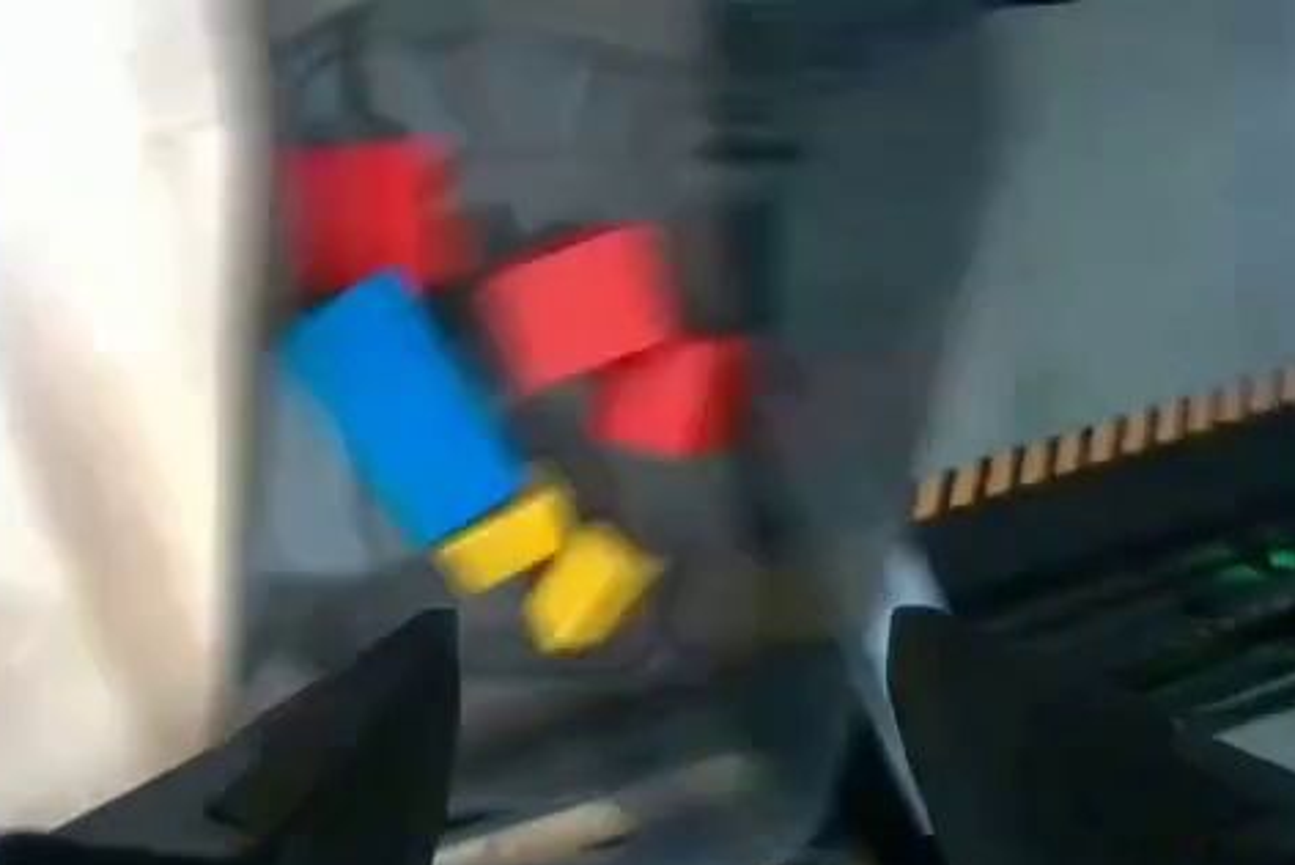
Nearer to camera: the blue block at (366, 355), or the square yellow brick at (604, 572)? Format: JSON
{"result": "blue block"}
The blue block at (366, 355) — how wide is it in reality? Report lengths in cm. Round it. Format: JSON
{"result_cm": 3}
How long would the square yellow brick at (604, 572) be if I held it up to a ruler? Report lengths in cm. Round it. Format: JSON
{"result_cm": 4}
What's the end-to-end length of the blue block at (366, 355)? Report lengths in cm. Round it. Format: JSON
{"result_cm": 6}
